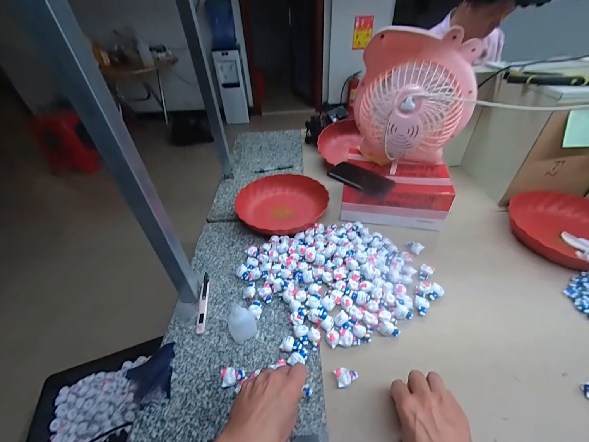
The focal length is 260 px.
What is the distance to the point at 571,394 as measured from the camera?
381 mm

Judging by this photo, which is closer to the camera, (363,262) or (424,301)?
(424,301)

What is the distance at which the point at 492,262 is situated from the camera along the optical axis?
57.6 centimetres

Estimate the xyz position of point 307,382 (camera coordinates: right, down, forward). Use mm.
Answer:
(19, 249, 406)

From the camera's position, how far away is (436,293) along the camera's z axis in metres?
0.499

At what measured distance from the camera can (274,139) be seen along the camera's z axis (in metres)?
1.087

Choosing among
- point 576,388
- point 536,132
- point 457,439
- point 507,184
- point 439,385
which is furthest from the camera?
point 507,184

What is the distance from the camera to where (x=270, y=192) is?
79.6cm

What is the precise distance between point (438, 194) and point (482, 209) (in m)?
0.212

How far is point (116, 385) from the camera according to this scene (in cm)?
70.4

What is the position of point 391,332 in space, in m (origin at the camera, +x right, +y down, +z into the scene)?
(0.164, 0.189, 0.446)

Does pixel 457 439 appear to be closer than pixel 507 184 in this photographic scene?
Yes

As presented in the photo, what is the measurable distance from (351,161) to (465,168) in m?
0.399

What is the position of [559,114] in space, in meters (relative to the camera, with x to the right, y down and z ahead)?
(0.548, -0.220, 0.544)

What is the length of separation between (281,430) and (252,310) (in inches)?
8.14

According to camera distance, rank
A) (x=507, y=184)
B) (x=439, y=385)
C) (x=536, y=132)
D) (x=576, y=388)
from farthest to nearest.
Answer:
(x=507, y=184) > (x=536, y=132) > (x=576, y=388) > (x=439, y=385)

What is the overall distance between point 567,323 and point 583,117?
1.355ft

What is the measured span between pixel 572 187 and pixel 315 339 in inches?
29.22

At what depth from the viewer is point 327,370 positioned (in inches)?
16.51

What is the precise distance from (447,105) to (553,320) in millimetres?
426

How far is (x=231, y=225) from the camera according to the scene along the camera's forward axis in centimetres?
70.0

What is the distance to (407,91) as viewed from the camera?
1.658 ft

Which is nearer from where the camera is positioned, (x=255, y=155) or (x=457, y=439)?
(x=457, y=439)
